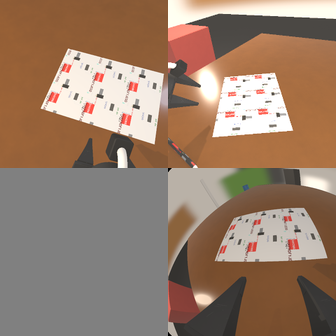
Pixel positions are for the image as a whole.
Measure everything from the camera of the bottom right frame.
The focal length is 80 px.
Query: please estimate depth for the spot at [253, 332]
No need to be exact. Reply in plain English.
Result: Its depth is about 3 inches.
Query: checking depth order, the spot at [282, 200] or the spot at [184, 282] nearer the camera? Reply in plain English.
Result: Pretty sure it's the spot at [282, 200].
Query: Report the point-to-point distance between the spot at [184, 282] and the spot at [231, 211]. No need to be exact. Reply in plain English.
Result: Looks like 96 inches.
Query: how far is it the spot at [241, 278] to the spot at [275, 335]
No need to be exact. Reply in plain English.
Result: It comes to 5 inches.
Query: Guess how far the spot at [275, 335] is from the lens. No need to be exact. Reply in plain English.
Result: It's roughly 3 inches from the lens.
